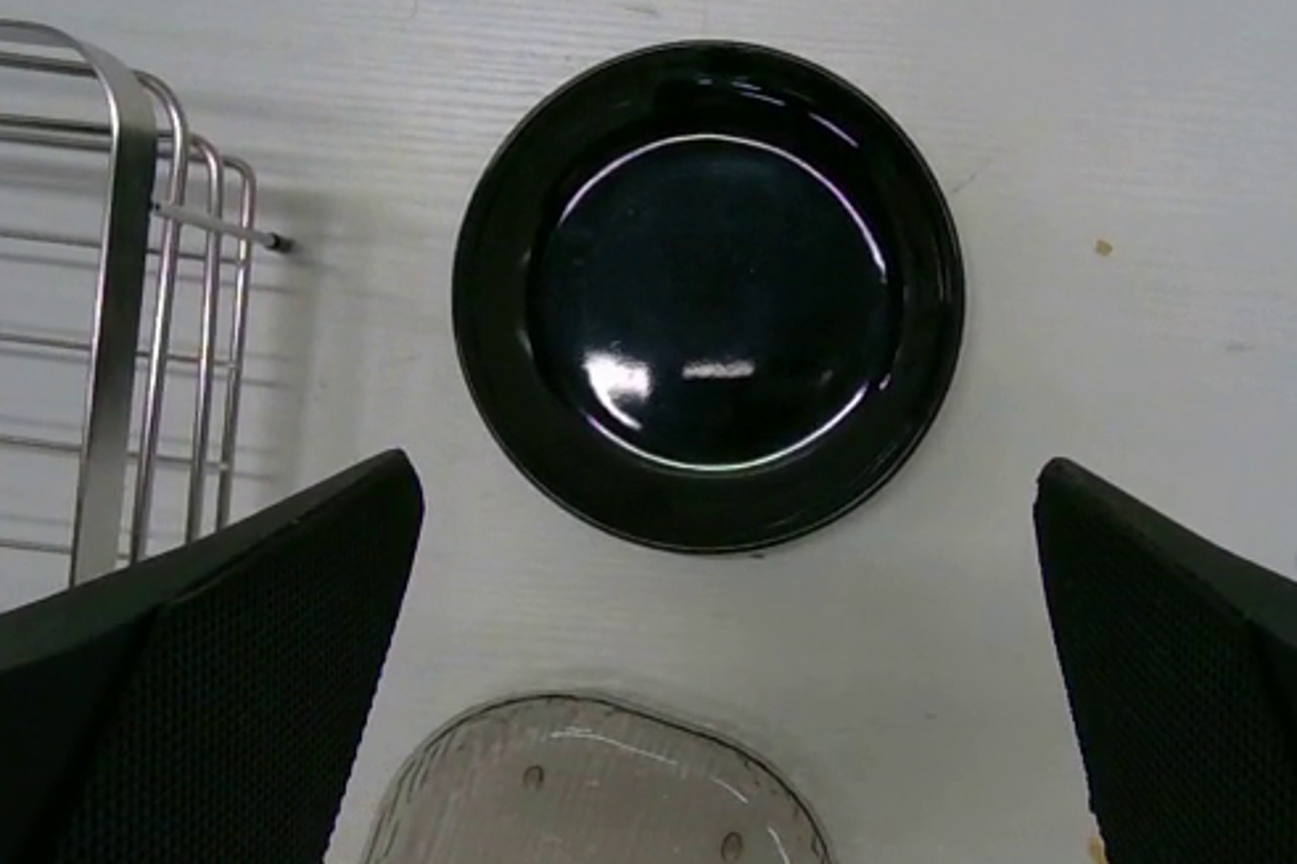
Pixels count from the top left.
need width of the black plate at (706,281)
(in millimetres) ~149 millimetres
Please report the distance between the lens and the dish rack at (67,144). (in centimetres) ~32.4 centimetres
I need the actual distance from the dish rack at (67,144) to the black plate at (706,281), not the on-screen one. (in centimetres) ~20.8 centimetres
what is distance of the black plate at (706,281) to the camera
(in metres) ~0.316 metres
